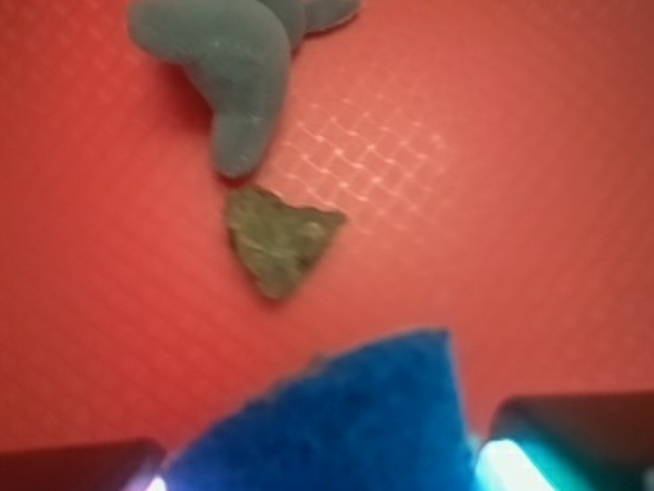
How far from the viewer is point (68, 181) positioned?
20.0 centimetres

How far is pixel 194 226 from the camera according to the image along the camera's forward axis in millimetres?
201

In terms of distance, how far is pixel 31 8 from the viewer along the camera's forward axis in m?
0.20

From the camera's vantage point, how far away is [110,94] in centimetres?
20.2

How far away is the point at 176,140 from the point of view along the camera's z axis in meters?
0.20

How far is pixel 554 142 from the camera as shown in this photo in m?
0.21

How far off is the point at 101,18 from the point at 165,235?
0.08 metres

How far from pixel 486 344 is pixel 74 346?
0.463ft

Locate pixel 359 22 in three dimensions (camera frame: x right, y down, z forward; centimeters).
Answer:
(1.1, -7.8, 20.8)

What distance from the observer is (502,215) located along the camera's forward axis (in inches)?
8.16

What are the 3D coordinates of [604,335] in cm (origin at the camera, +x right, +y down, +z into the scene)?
(10.0, 3.2, 20.7)

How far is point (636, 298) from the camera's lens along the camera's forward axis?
209mm

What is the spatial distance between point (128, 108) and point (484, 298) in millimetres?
139

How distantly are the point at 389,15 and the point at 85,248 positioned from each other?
132 millimetres

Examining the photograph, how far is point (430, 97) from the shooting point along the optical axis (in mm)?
208

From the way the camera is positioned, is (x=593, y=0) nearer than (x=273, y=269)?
No

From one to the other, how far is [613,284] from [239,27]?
0.15 metres

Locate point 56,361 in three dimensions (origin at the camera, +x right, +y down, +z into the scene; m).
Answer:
(-0.091, 0.039, 0.196)

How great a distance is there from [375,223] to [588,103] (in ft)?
0.29
